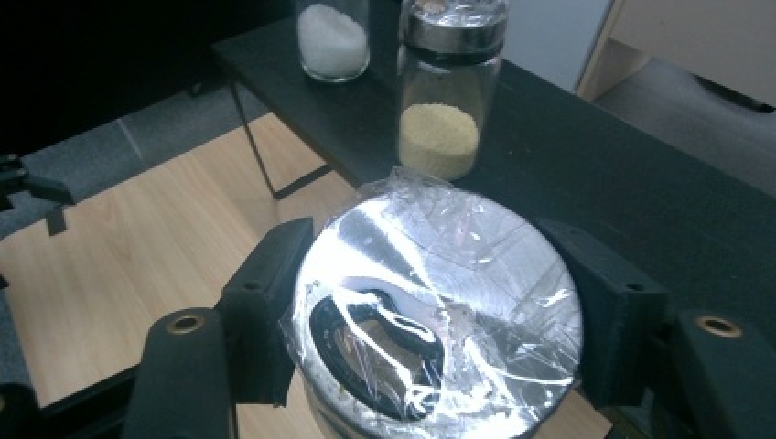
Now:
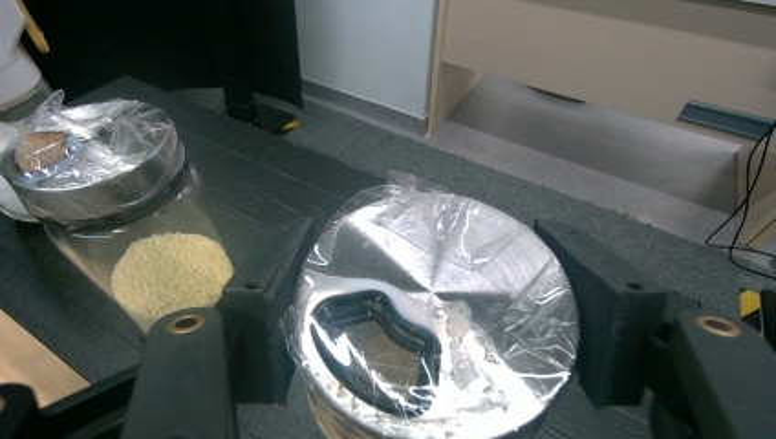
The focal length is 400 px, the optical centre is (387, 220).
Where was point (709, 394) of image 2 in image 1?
on the gripper
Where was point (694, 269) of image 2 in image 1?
out of view
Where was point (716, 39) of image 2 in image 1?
out of view
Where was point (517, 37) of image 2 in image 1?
[709, 22]
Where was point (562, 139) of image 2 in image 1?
[725, 150]
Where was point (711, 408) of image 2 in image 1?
on the gripper
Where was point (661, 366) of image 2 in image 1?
on the gripper
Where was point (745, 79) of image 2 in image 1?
out of view
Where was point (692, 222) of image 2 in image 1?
out of view
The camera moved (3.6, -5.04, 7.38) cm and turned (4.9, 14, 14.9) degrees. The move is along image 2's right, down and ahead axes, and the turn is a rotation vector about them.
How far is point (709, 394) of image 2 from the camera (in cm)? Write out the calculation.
Same point in image 1: it moves with the camera, so can't triangulate
Estimated depth ≈ 5.7 cm
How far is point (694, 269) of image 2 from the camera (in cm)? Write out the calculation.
Same point in image 1: out of view, so can't triangulate
Estimated depth ≈ 129.1 cm
